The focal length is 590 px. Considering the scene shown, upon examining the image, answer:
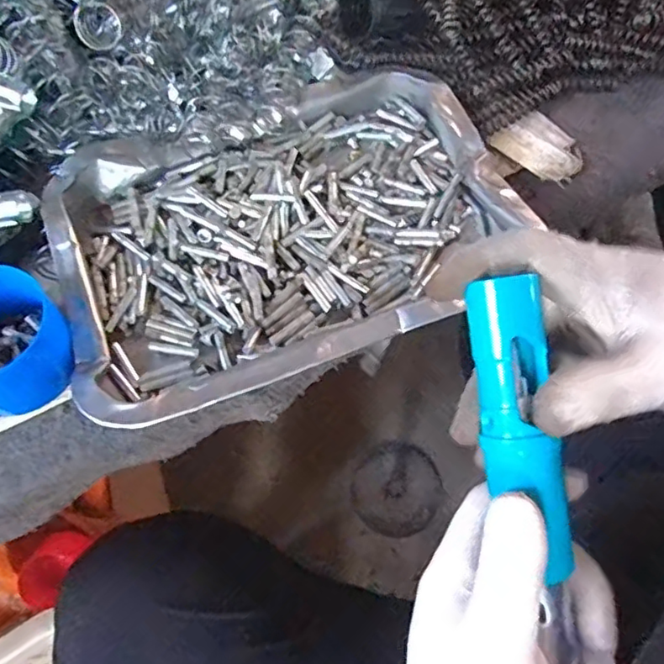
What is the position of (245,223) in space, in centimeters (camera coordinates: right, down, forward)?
(-5.1, -6.3, 34.9)

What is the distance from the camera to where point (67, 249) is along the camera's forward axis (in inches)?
13.03

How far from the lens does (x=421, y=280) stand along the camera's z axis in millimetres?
326

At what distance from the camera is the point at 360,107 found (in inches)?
15.65

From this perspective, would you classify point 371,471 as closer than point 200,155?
No

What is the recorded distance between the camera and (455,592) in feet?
0.776

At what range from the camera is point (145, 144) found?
1.208 feet

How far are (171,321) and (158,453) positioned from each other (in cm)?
7.7

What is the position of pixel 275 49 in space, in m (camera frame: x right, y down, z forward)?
(-0.038, -0.187, 0.394)

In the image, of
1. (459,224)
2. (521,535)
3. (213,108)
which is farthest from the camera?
(213,108)

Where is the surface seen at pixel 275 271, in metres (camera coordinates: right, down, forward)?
(-0.032, -0.034, 0.333)

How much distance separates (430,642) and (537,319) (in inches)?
5.29

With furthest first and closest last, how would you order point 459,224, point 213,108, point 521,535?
point 213,108, point 459,224, point 521,535

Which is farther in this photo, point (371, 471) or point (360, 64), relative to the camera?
point (371, 471)

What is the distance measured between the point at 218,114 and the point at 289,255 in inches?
4.41

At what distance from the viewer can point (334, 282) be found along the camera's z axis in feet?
1.078

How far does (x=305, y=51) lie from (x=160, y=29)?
9.6 cm

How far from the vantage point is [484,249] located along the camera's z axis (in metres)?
0.234

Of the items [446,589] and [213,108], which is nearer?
[446,589]

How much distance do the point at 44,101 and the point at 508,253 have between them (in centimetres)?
30.3

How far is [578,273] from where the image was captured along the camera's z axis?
0.230m

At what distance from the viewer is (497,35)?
380 mm

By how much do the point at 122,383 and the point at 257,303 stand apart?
8.3 centimetres
